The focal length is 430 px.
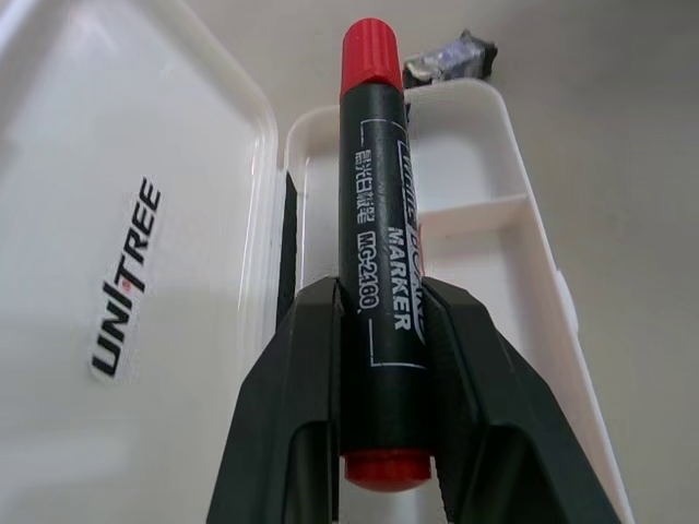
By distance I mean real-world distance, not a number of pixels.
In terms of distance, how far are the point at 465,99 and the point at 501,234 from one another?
65mm

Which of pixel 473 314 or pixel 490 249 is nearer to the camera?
pixel 473 314

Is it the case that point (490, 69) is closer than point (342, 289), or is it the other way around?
point (342, 289)

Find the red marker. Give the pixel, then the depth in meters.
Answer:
(378, 240), 0.093 meters

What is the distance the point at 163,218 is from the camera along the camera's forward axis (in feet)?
0.41

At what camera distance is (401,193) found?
102 millimetres

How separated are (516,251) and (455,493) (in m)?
0.09

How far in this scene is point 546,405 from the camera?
6.1 centimetres

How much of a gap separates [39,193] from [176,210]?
3.8 centimetres

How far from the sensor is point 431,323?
3.17 inches

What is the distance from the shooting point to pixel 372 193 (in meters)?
0.10

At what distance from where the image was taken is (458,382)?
6.5 centimetres

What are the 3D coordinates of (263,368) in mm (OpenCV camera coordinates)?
(-13, 16, 67)

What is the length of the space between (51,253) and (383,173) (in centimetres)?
7.7

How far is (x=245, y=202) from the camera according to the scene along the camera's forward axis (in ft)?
0.53

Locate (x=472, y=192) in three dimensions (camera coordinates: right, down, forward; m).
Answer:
(0.043, -0.025, 0.149)

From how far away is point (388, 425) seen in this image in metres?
0.07
